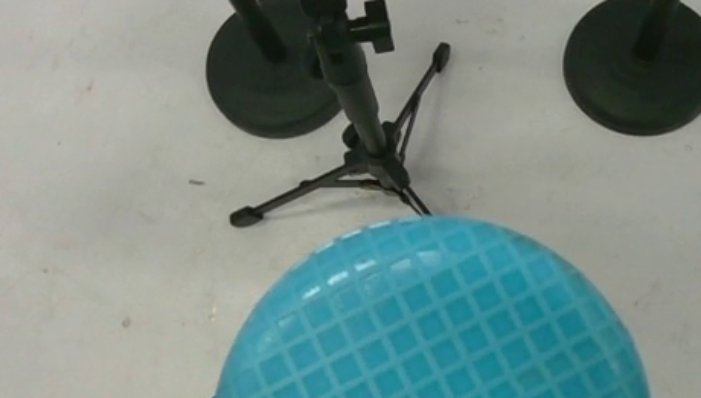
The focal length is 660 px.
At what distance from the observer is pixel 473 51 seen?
1.637 feet

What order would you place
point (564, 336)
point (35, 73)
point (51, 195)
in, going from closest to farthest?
point (564, 336)
point (51, 195)
point (35, 73)

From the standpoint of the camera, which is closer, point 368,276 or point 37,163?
point 368,276

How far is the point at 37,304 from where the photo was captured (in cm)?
50.0

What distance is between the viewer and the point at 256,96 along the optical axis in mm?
502

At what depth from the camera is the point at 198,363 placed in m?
0.460

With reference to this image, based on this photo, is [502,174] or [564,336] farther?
[502,174]

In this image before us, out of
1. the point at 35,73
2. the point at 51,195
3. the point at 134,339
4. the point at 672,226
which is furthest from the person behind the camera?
the point at 35,73

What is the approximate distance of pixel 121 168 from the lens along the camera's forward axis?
524 millimetres

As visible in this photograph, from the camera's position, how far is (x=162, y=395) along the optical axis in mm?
457

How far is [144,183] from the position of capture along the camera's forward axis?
1.692ft

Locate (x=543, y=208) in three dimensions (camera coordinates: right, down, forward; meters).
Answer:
(0.134, 0.006, 0.446)

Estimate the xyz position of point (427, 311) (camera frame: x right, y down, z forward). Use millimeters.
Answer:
(9, 13, 77)

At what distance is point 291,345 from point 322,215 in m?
0.399

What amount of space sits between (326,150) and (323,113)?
0.086 ft

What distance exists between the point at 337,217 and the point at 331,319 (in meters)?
0.396

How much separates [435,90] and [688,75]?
18.0 centimetres

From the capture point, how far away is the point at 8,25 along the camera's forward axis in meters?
0.591

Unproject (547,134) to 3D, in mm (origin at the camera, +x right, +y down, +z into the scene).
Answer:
(142, -46, 464)

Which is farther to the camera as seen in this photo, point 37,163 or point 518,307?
point 37,163

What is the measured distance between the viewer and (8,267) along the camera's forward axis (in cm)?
51.4

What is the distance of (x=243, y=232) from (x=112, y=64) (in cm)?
18.2

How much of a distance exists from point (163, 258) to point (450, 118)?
22.8 cm
